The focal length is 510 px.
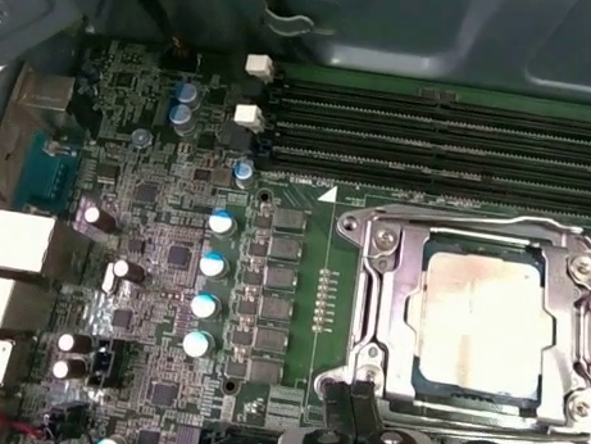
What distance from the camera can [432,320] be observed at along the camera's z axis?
0.169m

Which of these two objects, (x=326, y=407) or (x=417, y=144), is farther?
(x=417, y=144)

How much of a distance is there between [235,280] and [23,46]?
0.320ft

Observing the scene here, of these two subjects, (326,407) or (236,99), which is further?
(236,99)

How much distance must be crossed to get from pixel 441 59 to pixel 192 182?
0.347ft

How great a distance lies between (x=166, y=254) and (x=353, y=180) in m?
0.073

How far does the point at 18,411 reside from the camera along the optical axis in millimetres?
170

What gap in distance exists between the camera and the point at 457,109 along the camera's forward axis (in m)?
0.191

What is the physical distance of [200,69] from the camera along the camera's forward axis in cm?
20.3

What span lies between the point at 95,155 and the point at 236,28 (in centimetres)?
7.2

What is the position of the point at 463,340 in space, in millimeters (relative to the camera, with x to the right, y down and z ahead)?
(56, 39, 166)

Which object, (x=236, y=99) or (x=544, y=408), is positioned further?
(x=236, y=99)

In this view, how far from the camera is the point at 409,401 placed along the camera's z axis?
0.164 m

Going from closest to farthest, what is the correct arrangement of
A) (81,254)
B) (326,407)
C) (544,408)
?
(326,407)
(544,408)
(81,254)

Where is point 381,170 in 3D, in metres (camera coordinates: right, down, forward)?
(0.032, -0.019, 0.186)

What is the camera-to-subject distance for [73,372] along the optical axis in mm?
164

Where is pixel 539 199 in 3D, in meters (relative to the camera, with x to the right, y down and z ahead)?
(0.090, -0.008, 0.184)

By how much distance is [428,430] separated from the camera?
16.4 centimetres

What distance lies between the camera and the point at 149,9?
17.1 centimetres

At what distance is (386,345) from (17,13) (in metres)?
0.146

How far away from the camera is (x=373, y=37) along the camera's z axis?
0.618ft

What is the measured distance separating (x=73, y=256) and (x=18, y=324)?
2.8 centimetres

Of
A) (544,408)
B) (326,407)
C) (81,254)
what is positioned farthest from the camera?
(81,254)
